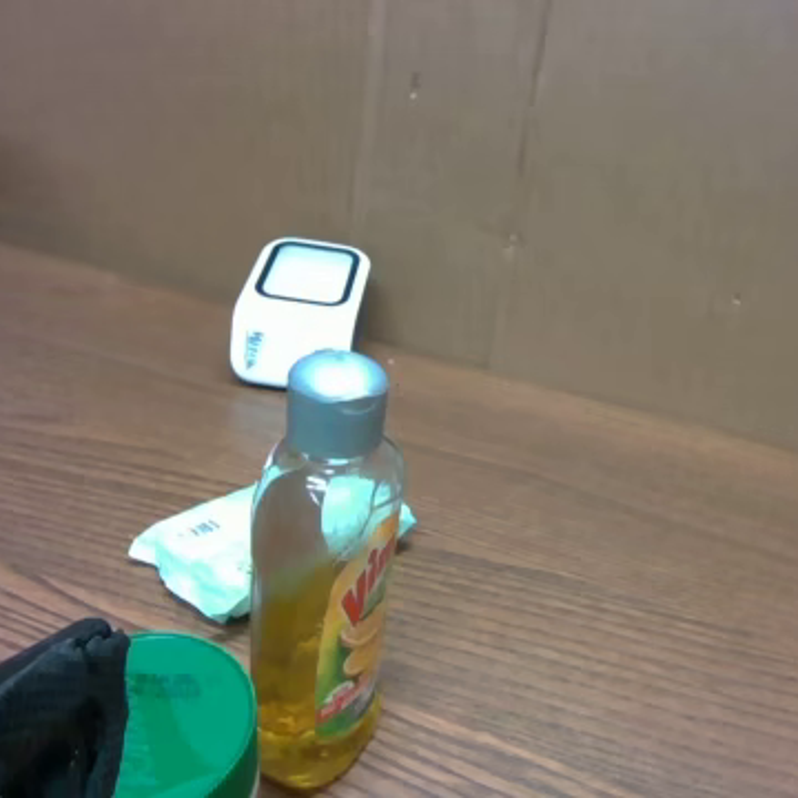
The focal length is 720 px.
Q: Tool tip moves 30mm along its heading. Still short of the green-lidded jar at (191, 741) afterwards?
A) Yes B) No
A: A)
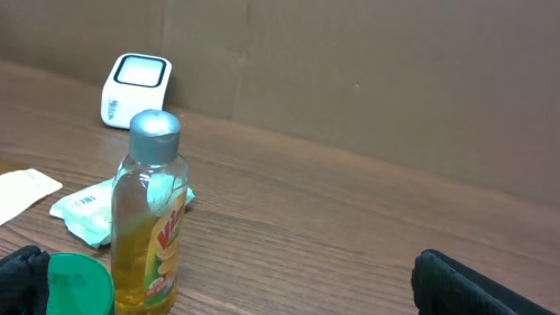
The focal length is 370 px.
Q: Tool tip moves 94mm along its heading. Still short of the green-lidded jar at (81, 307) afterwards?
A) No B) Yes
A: A)
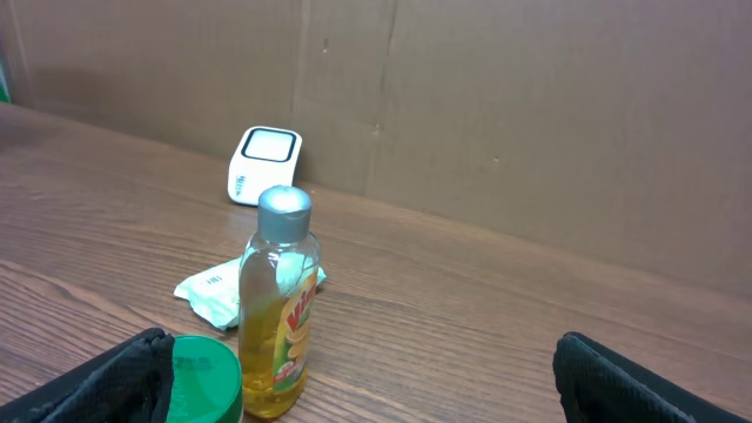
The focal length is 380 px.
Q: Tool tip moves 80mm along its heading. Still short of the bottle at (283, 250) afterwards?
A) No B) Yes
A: B)
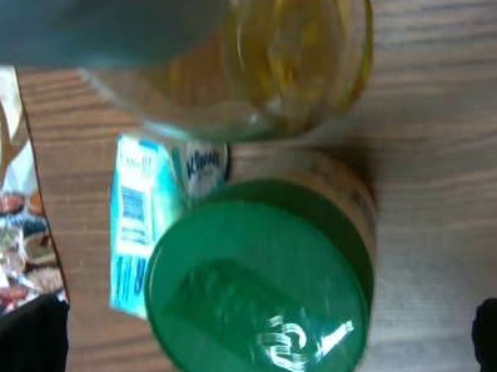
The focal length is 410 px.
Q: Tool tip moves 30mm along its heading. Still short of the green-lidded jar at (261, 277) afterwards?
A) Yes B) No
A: B)
